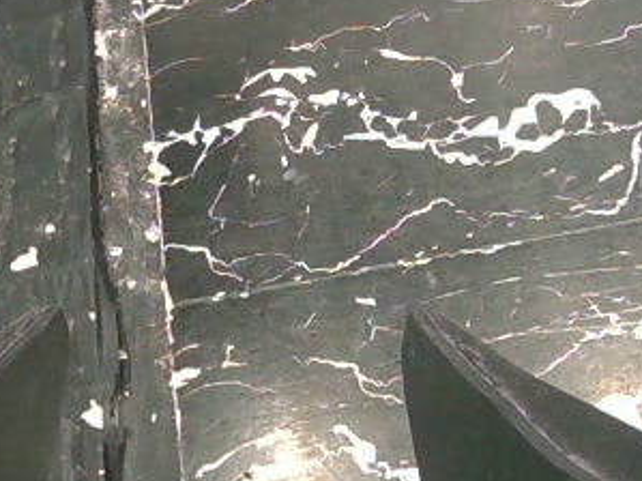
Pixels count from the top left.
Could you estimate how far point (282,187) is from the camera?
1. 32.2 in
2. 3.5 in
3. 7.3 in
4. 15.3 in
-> 4
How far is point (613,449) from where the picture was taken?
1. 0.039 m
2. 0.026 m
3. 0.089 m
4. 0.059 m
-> 3
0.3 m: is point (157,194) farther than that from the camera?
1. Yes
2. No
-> 1
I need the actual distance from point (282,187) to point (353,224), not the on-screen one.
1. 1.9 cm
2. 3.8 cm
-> 2
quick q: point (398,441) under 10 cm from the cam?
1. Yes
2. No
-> 2
